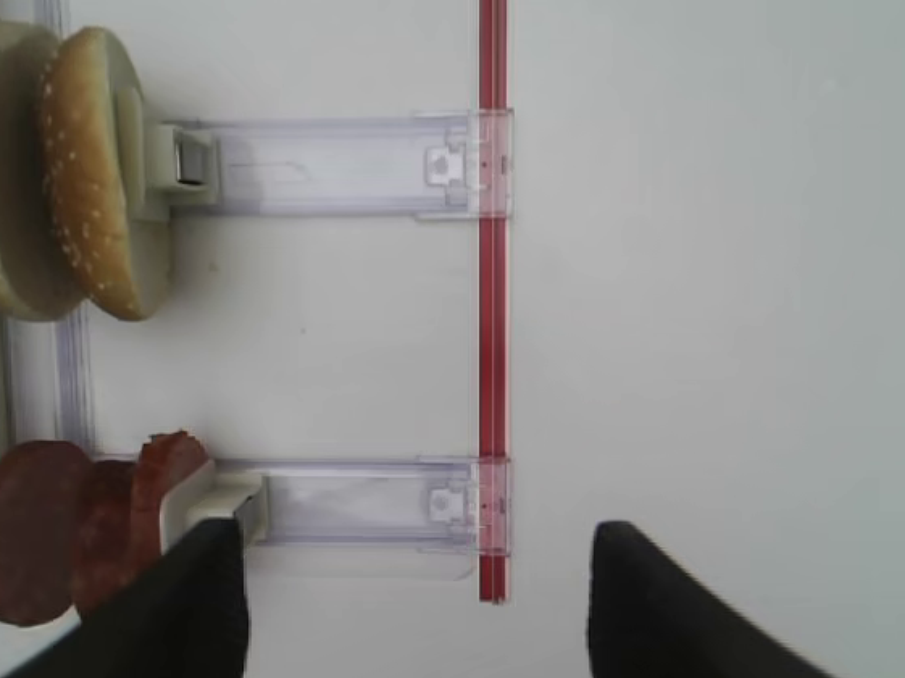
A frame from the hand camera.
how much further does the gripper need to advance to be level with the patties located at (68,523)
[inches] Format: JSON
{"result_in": 5.1}
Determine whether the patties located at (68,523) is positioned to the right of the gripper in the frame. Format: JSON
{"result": false}
